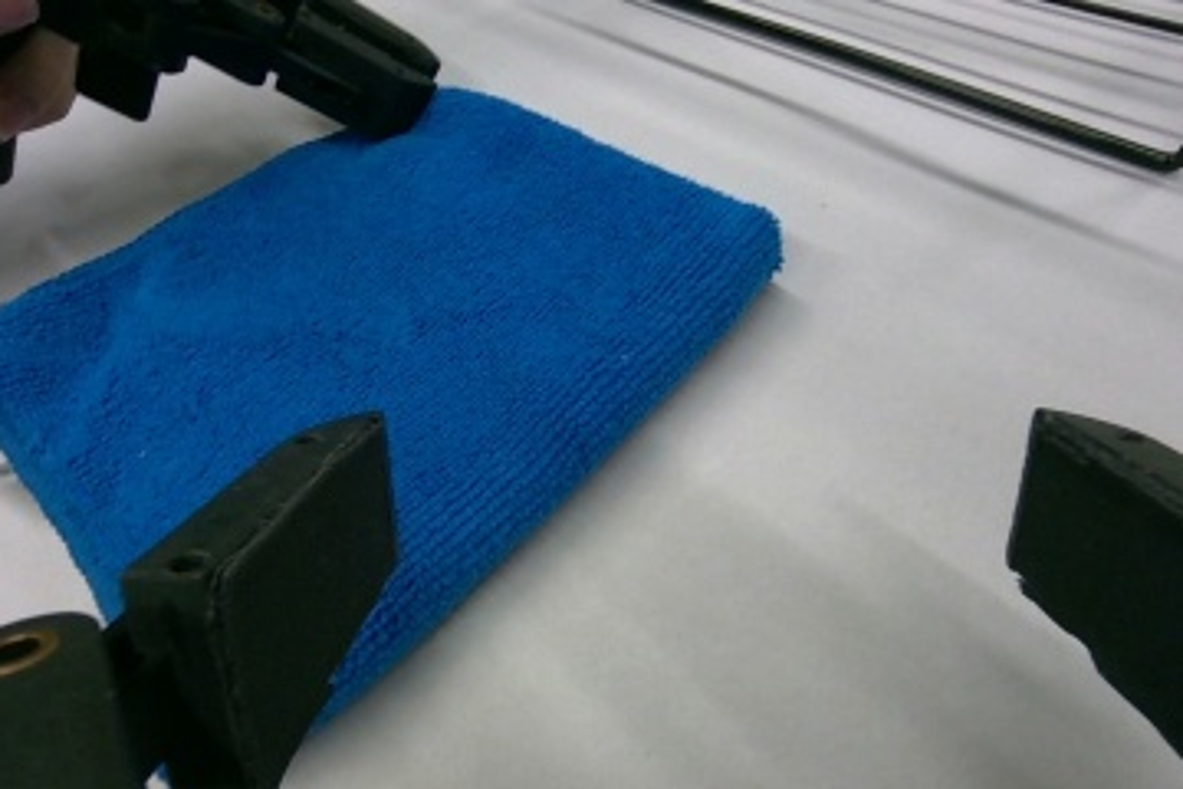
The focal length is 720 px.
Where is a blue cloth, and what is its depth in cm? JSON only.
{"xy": [471, 277], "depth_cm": 16.8}
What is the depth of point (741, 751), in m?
0.113
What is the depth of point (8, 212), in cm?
25.5
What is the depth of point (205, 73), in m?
0.290
